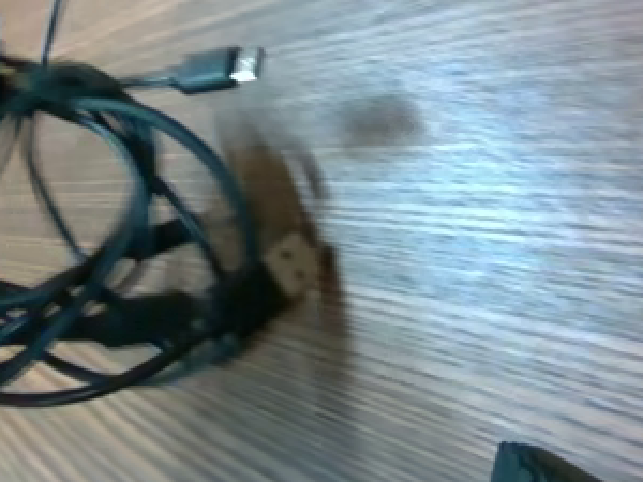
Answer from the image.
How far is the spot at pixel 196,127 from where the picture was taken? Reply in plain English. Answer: 22.5 centimeters or so.
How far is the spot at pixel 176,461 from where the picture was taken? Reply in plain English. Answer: 20.6 centimeters or so.
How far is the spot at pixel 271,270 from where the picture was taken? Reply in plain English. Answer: 18.5 centimeters or so.
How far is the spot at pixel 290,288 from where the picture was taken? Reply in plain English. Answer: 18.3 centimeters or so.
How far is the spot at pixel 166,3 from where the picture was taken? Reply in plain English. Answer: 25.2 centimeters or so.
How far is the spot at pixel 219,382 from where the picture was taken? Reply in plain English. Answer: 19.8 centimeters or so.
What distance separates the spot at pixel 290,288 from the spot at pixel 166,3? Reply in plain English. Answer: Around 13.2 centimeters.
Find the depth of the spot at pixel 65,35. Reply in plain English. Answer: Maybe 31.9 centimeters.
